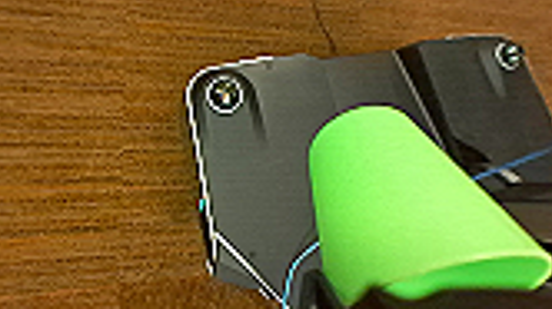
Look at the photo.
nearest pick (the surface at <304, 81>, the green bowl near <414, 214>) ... The green bowl near <414, 214>
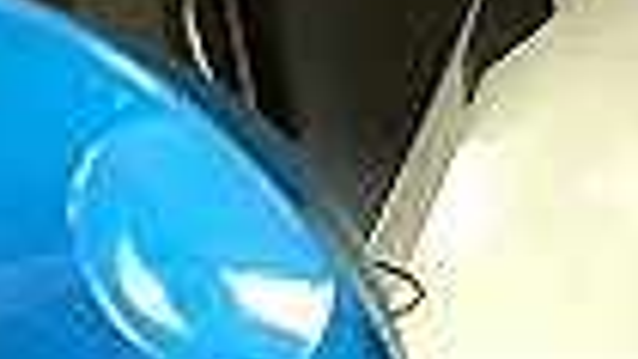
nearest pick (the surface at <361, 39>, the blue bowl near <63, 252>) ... The blue bowl near <63, 252>
